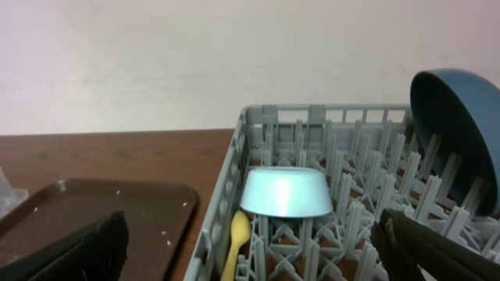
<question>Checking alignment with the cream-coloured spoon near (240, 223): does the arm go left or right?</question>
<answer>left</answer>
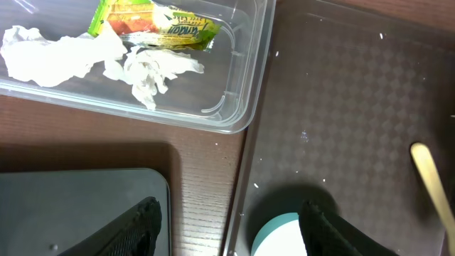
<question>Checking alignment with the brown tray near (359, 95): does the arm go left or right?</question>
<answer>right</answer>
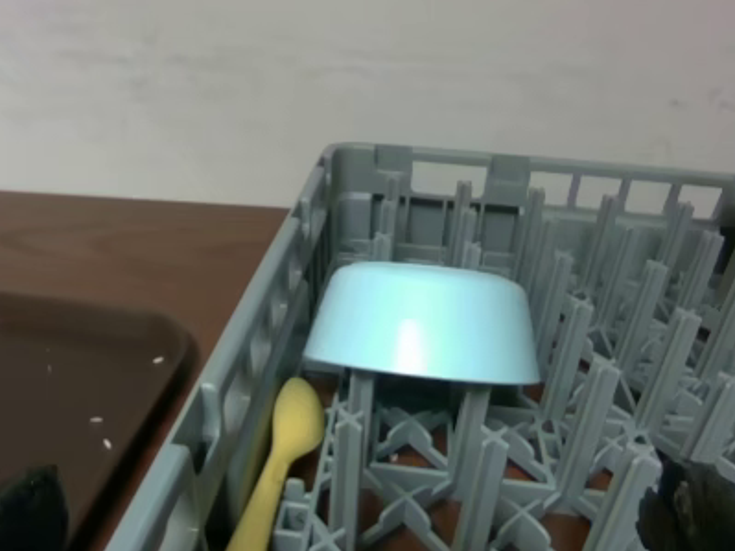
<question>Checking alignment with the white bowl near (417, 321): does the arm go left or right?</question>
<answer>right</answer>
